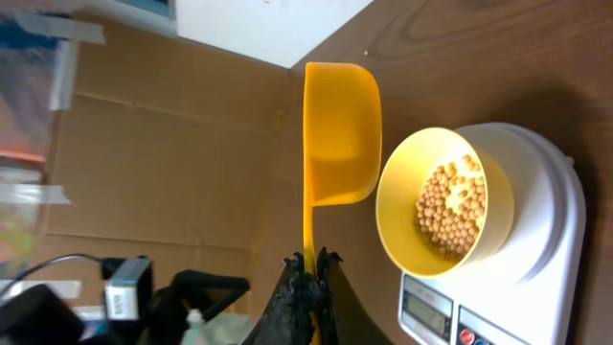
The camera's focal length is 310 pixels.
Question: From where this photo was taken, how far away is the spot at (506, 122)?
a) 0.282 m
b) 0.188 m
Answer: a)

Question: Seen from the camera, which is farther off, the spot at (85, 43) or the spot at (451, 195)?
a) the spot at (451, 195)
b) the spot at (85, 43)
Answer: b)

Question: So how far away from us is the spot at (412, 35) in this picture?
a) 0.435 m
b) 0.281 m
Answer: a)

